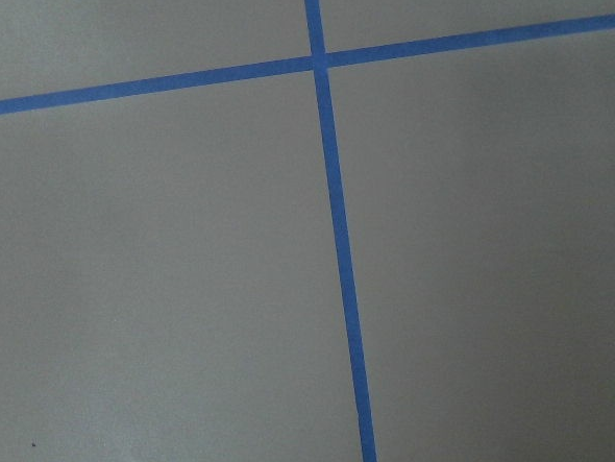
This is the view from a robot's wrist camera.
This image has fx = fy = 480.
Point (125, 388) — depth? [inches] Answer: 14.4 in
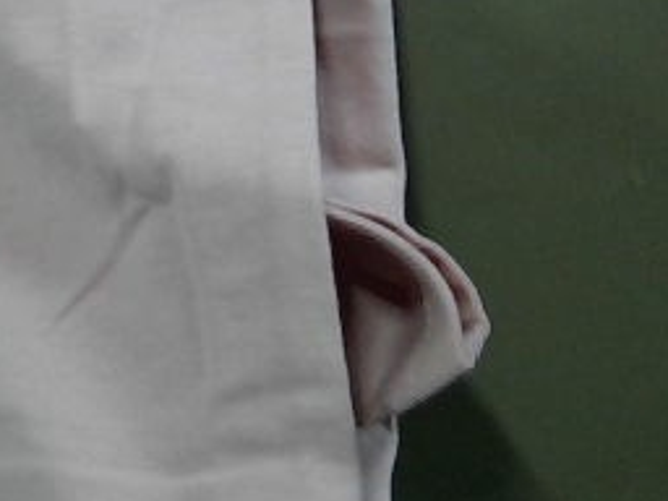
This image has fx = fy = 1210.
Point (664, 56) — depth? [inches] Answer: 8.6 in
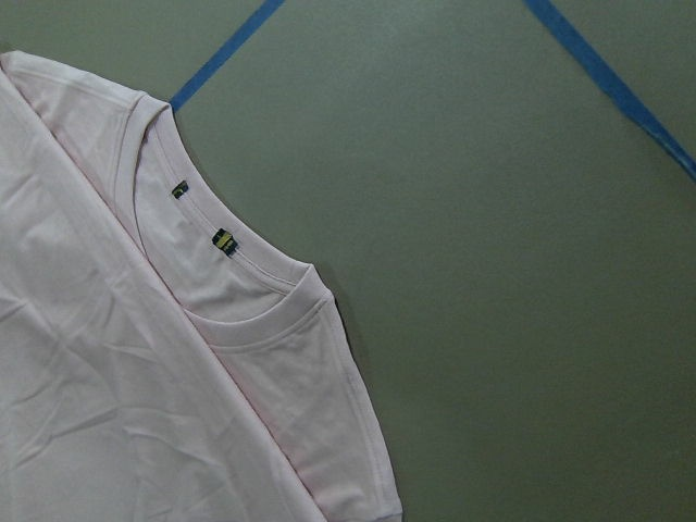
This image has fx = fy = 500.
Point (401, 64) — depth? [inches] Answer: 11.6 in
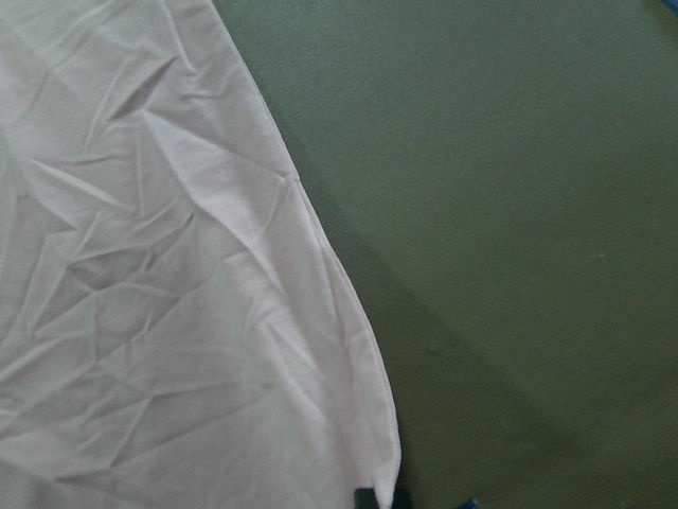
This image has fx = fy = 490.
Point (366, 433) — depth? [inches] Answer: 6.9 in
